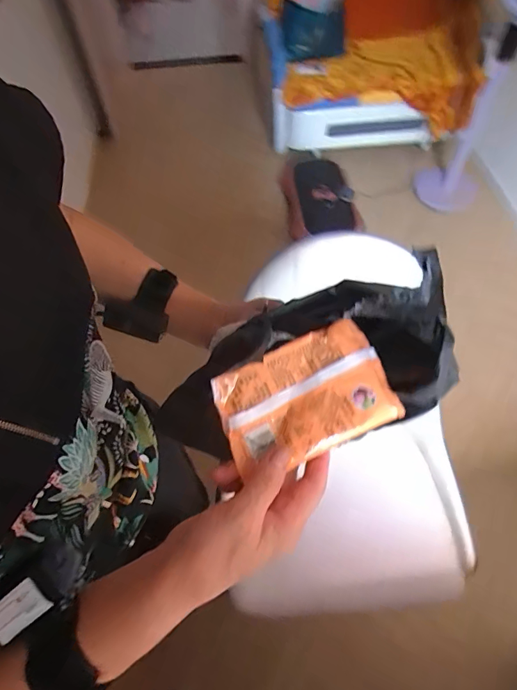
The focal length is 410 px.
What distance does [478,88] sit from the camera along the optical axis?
187.8 cm

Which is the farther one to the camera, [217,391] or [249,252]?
[249,252]

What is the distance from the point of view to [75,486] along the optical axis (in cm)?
30.6

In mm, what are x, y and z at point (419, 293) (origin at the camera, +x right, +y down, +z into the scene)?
(112, -36, 284)

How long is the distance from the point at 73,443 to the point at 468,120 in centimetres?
233.0

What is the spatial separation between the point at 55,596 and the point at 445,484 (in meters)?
0.799

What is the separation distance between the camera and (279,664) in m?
1.174

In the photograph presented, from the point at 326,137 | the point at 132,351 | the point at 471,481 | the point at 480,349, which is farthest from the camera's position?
the point at 326,137

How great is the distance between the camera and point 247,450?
0.316 metres

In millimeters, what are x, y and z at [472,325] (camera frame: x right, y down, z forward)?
(1047, -95, 1992)

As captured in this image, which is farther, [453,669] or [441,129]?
[441,129]

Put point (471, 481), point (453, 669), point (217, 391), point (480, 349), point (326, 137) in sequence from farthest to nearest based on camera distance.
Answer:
point (326, 137) > point (480, 349) > point (471, 481) > point (453, 669) > point (217, 391)

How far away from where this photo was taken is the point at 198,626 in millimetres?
1241

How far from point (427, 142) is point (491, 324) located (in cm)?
101.0

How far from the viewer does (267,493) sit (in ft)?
0.923

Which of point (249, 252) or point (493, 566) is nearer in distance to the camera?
point (493, 566)

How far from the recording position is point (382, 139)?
2179mm

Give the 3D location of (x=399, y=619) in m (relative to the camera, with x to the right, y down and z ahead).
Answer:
(0.427, 0.832, 1.233)

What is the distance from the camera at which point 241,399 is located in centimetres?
31.8

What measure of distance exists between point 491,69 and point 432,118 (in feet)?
0.971

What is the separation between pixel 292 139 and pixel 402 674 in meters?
2.406

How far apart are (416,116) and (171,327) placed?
2.075m
